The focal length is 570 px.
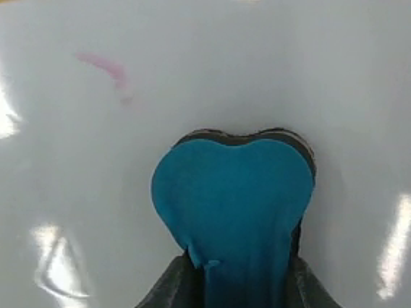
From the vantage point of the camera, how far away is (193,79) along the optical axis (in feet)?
0.478

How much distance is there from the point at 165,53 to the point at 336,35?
4.5 centimetres

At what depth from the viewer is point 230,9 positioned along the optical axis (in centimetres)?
14.5

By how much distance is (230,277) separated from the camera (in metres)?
0.127

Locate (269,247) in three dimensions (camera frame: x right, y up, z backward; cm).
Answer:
(1.5, -2.1, -12.5)

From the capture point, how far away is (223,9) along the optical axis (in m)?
0.144

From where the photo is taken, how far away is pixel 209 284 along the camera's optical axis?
128 mm

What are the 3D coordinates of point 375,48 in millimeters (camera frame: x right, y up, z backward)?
(46, 28, -151)

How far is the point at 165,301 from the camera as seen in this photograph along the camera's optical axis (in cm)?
11.2

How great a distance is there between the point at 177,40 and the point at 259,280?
62mm

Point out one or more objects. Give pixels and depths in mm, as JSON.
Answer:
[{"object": "blue eraser", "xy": [232, 198], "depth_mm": 125}]

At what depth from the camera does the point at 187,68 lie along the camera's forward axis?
0.474ft

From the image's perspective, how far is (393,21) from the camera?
150mm
